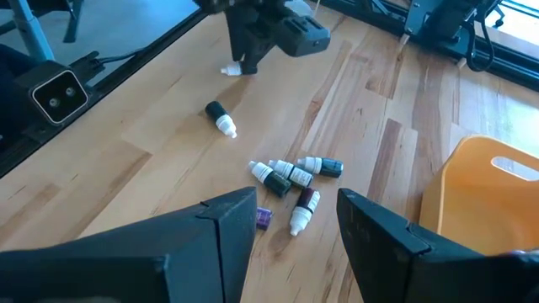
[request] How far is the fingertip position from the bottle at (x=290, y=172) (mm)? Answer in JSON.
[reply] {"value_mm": 172}
